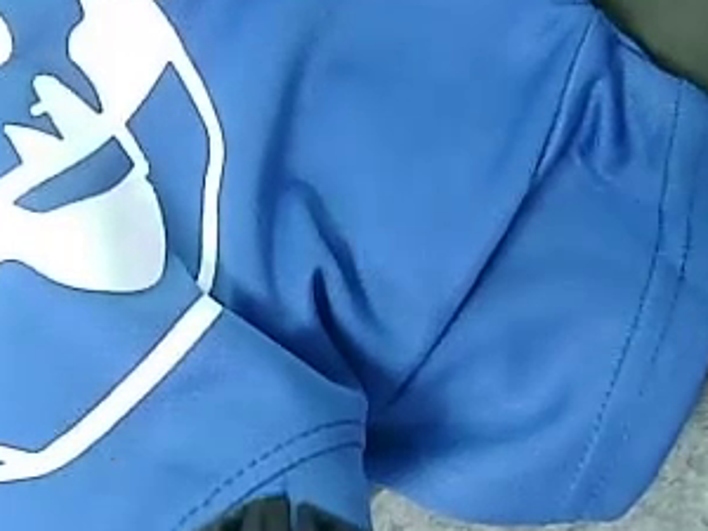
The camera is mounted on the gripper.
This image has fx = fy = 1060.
From the surface at (100,508) to the surface at (702,123) it is 15 cm.
Relative to the camera, the surface at (702,123) sits at a depth of 24 cm.
The estimated depth of the surface at (534,425) from the camera is 24 cm.
The distance from the camera to the surface at (29,119) is 23 cm.
From where the picture was taken, the surface at (41,397) is about 21 cm away.
Seen from the camera, the surface at (364,234) lies at a depth of 24 cm.
From the lens, the surface at (100,508) is about 21 cm away.
